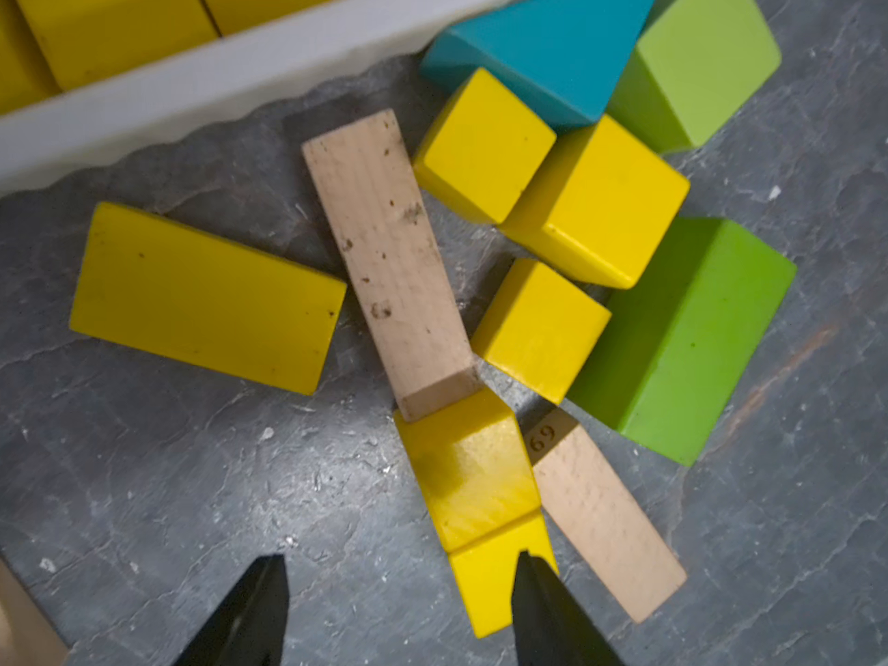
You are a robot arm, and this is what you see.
Input: To drop the green wooden bar out of the shot soonest, which way should the camera pan, left or right?
Output: Left.
Input: If a divider is placed between the lighter green cube at <705, 56> and the teal triangular block at <550, 34>, on which side of it in the image does the teal triangular block at <550, 34> end up, left or right?
Output: Left.
Input: With sorted(objs, key=lambda o: o.x), would the flat yellow rectangular block at <205, 297> appear after or before a detection at the image's centre column?
Output: Before.
Input: Which side of the lighter green cube at <705, 56>, left or right in the camera view, faces away from the teal triangular block at <550, 34>?
Output: Right.
Input: Suppose the green wooden bar is moved to where the flat yellow rectangular block at <205, 297> now sits. Which way does it go in the image, left or right?
Output: Left.
